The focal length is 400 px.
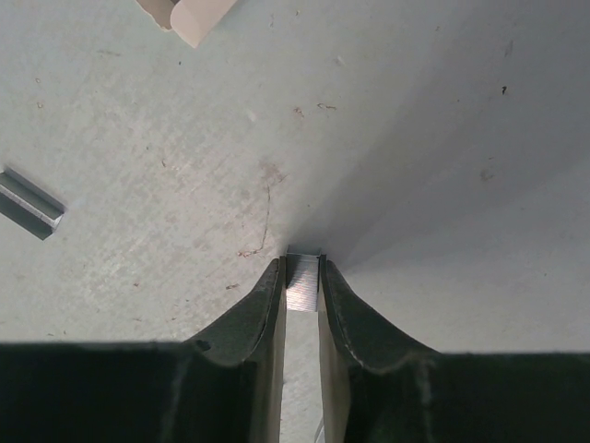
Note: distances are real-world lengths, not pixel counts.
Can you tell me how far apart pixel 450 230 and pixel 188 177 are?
0.308 feet

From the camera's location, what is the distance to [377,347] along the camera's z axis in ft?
0.234

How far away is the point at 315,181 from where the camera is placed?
0.136 metres

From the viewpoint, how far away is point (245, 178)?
0.456 feet

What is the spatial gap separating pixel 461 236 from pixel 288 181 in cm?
6.3

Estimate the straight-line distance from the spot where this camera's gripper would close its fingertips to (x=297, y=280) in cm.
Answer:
0.5

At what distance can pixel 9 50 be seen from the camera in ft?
0.428

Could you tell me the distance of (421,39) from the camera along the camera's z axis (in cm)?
11.1

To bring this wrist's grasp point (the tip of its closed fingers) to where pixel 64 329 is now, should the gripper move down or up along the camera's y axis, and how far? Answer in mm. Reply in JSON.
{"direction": "down", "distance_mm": 34}

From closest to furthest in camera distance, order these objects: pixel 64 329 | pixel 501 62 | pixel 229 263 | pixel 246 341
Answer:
pixel 246 341
pixel 501 62
pixel 229 263
pixel 64 329

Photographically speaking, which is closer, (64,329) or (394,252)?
(394,252)

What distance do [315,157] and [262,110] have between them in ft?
0.075

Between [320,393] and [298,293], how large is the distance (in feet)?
0.207

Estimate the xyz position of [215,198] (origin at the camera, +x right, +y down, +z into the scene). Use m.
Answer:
(-0.029, -0.008, 0.145)

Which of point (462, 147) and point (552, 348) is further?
point (552, 348)

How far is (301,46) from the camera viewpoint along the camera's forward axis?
0.117m

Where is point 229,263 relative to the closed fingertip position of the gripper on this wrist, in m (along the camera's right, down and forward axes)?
(-0.029, 0.000, 0.008)

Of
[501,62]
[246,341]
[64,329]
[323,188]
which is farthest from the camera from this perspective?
[64,329]

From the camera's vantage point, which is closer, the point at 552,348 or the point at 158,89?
the point at 158,89

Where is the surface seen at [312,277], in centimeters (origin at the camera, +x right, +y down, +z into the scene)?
(0.7, 2.1, 14.9)

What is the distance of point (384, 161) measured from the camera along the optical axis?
12.9cm

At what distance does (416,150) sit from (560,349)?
0.102 meters

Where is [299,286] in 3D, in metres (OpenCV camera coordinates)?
(0.002, 0.025, 0.151)

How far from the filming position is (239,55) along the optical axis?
120 mm

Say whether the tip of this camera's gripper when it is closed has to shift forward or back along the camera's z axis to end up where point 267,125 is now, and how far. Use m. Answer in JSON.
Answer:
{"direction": "back", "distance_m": 0.020}

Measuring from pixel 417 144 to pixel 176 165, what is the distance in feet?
0.269

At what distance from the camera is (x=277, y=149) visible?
132 millimetres
